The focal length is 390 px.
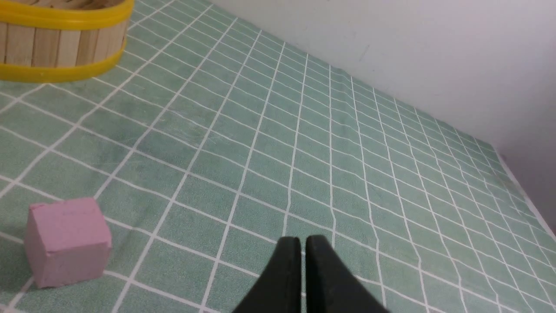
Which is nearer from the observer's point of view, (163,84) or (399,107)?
(163,84)

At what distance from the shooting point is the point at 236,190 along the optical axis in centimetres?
35.2

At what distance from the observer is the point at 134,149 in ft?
1.104

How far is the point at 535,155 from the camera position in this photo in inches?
31.20

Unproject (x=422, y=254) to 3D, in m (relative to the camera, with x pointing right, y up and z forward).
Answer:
(0.139, -0.092, 0.404)

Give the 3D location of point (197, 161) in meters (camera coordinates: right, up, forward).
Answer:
(-0.081, 0.002, 0.359)

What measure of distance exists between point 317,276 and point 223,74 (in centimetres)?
46.3

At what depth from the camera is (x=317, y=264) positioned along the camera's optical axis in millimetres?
95

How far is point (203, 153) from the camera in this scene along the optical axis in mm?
374

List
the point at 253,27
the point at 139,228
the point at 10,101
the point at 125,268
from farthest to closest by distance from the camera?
the point at 253,27
the point at 10,101
the point at 139,228
the point at 125,268

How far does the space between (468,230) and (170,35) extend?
0.461 meters

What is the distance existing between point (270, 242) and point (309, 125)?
22.9cm

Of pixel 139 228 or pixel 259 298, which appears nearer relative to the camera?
pixel 259 298

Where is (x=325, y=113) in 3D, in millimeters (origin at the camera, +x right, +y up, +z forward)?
(56, 72, 569)

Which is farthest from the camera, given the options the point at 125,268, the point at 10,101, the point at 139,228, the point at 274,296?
the point at 10,101

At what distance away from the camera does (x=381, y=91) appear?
76.6 cm

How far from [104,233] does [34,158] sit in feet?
0.357

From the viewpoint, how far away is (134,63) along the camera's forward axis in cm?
44.4

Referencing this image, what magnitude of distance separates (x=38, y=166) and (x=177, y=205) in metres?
0.099

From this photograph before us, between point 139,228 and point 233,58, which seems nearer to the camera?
point 139,228

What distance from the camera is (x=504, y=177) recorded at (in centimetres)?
68.8

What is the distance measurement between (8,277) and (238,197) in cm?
17.5

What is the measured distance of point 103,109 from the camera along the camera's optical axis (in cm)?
35.8
